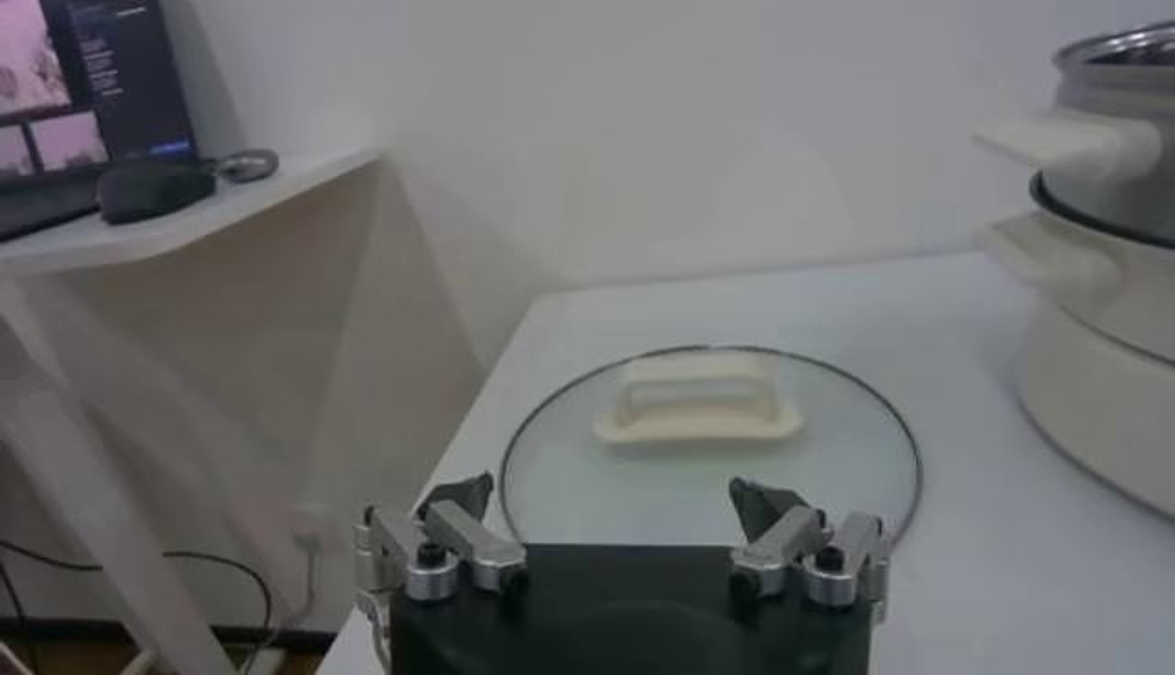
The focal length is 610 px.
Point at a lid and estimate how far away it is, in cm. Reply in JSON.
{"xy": [590, 490], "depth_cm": 41.4}
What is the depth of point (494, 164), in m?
0.704
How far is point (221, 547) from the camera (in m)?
1.176
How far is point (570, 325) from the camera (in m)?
0.653
